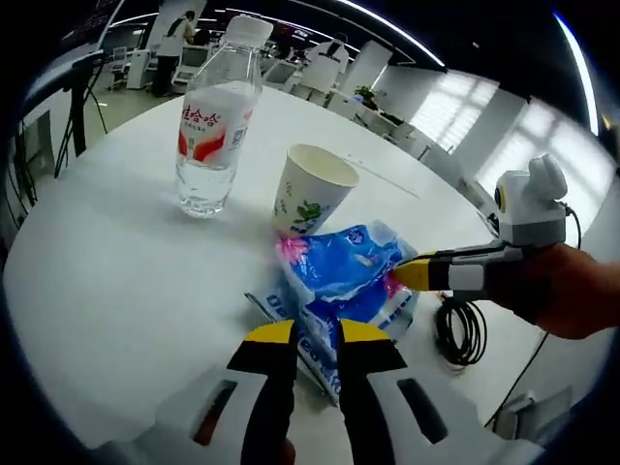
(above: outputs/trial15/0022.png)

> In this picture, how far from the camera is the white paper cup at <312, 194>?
167 millimeters.
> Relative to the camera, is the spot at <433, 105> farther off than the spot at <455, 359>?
yep
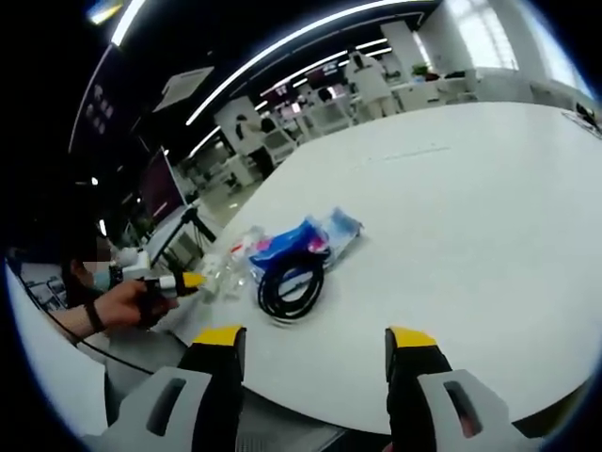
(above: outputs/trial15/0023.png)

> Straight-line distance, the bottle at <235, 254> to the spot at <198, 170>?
Around 5195 millimeters, point to point.
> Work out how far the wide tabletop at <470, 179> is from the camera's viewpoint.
285 millimeters or so.
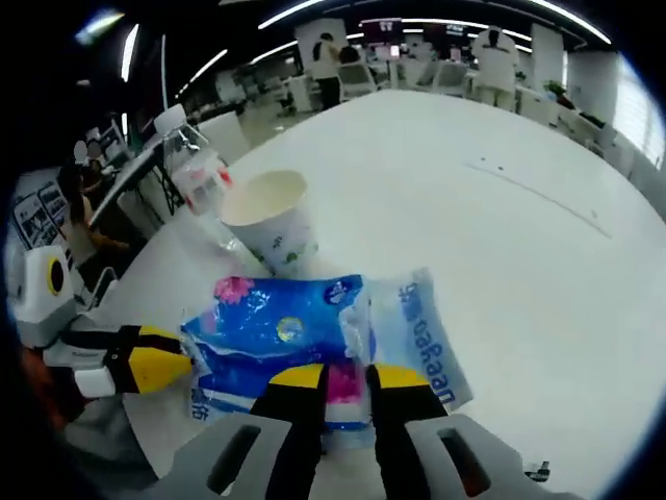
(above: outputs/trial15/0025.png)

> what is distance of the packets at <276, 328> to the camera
The camera is 134 millimeters from the packets at <276, 328>.
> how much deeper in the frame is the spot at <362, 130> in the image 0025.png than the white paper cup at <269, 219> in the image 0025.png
My estimate is 282 millimeters.
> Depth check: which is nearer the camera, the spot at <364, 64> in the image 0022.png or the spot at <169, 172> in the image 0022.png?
The spot at <169, 172> in the image 0022.png is nearer.
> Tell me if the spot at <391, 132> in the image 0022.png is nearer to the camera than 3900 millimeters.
yep
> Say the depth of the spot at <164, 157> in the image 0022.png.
Roughly 205 millimeters from the viewpoint.
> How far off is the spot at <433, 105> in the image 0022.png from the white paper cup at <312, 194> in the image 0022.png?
Close to 4766 millimeters.
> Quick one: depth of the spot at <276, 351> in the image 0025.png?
Looks like 125 millimeters.
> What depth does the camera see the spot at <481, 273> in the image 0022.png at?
It's about 119 millimeters away.
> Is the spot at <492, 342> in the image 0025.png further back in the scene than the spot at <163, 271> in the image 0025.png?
nope
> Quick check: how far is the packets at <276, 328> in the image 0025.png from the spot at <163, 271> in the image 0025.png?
Somewhere around 255 millimeters.
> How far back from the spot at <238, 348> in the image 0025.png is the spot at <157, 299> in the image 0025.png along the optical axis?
90 millimeters.
